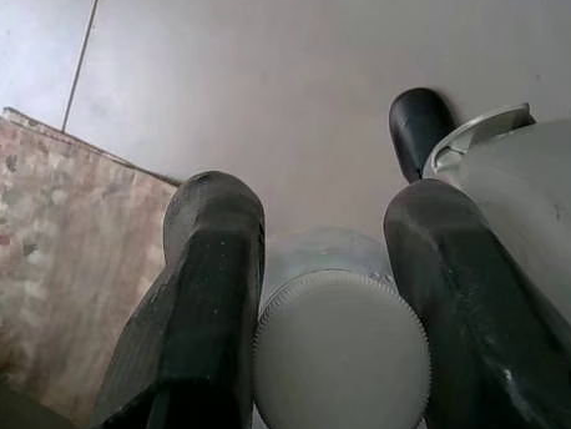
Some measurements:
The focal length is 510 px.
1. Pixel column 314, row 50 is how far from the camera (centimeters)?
59.9 cm or so.
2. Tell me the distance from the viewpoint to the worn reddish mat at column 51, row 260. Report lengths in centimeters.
About 76.5 cm.
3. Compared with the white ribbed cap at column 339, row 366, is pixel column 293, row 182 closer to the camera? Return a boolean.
False
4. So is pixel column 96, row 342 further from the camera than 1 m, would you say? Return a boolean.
False
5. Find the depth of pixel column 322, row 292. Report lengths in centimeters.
It's about 7.5 cm away.
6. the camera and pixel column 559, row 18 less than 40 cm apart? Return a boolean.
False
